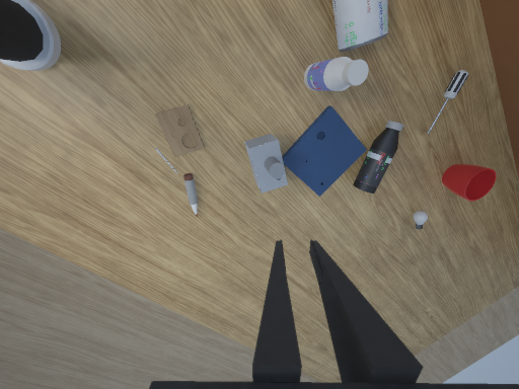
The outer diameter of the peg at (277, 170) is 26 millimeters.
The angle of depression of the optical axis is 62 degrees.
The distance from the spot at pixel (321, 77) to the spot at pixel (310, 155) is 152 millimeters.
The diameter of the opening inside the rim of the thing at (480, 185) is 74 millimeters.
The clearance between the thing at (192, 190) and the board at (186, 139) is 37 millimeters.
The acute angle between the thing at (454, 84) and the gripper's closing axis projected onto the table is 72 degrees.
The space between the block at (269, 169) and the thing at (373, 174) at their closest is 171 millimeters.
